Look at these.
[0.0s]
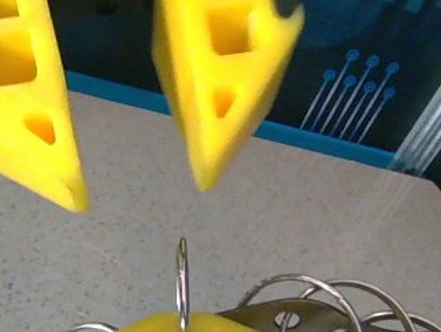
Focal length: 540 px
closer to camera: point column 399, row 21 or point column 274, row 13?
point column 274, row 13

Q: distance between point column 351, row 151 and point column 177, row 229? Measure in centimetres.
44.6 cm

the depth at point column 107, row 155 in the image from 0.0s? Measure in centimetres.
56.3 cm

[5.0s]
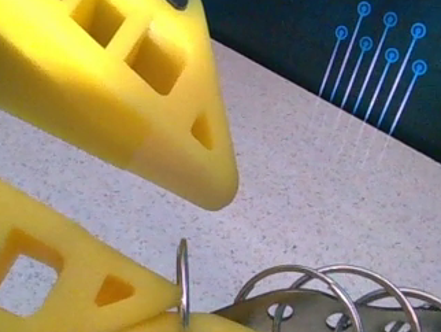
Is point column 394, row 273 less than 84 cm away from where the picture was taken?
yes

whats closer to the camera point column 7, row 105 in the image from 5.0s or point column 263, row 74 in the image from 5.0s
point column 7, row 105 in the image from 5.0s

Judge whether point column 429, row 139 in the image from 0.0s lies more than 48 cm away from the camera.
yes

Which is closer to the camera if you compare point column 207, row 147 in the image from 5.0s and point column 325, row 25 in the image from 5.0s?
point column 207, row 147 in the image from 5.0s

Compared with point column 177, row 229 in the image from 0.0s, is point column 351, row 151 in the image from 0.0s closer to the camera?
no

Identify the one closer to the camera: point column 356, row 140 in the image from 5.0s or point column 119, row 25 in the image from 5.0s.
point column 119, row 25 in the image from 5.0s

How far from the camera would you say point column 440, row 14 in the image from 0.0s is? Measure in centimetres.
78.1 cm

